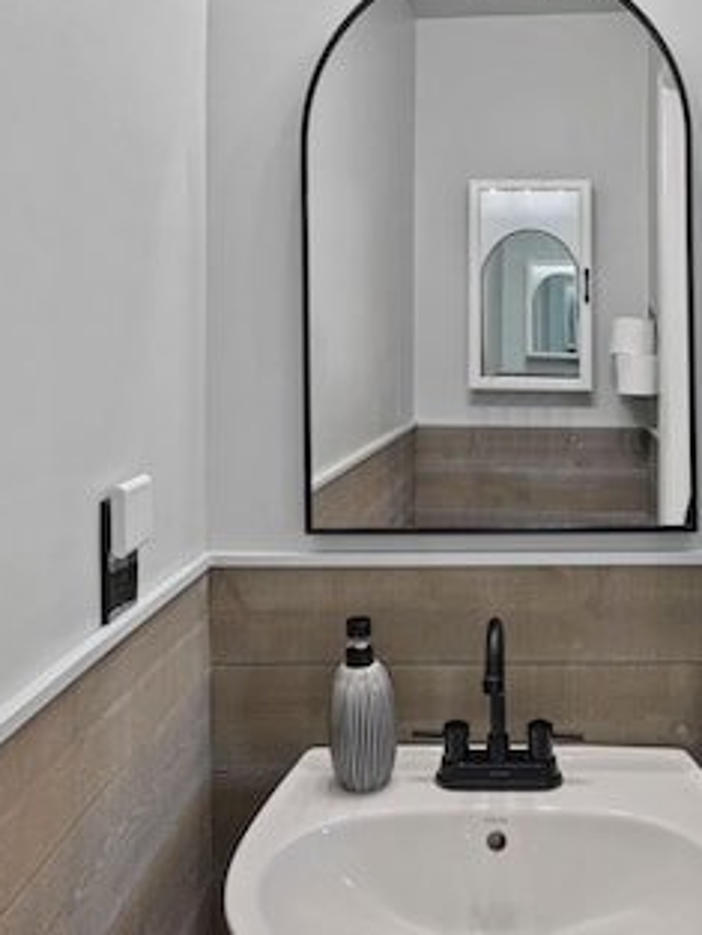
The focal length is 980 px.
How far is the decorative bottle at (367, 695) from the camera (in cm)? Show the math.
Edge pixels: (363, 615), (362, 794)
Actual span ~ 24.0 cm
Span in pixels = sqrt((363 - 362)**2 + (794 - 615)**2) = 179 px
Depth = focal length * actual span / span in pixels = 980 * 24.0 / 179 = 131.4 cm
